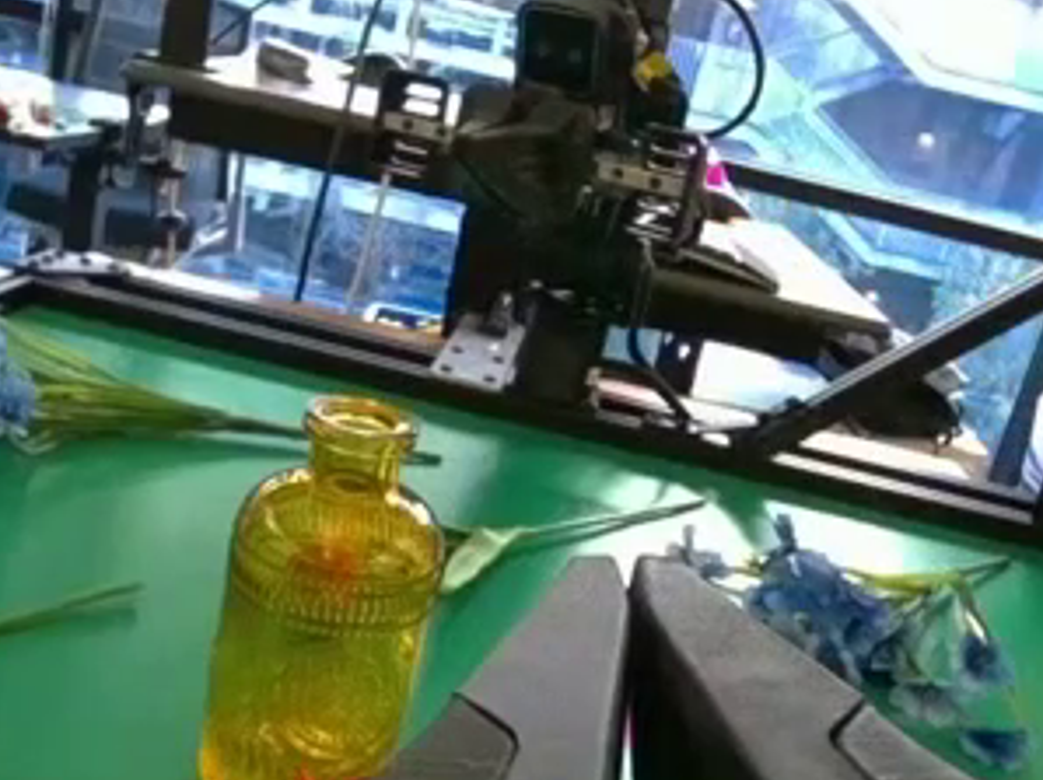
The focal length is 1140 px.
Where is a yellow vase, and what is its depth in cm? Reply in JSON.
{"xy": [337, 536], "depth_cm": 33.4}
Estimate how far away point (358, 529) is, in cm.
33.6
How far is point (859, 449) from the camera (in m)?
0.854
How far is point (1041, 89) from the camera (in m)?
3.411
